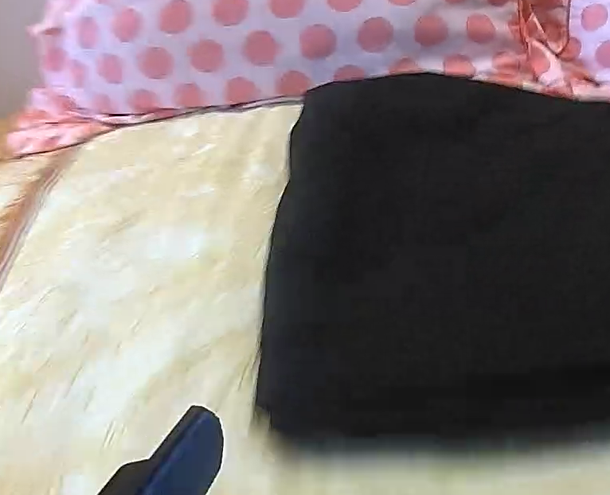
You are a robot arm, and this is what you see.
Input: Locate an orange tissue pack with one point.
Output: No orange tissue pack in view
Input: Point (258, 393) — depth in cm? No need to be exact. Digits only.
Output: 17
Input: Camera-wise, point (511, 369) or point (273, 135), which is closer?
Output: point (511, 369)
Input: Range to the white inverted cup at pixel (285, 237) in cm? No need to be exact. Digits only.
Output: Not found
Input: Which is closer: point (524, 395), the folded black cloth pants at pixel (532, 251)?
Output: point (524, 395)
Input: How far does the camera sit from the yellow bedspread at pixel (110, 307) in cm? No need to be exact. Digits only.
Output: 24
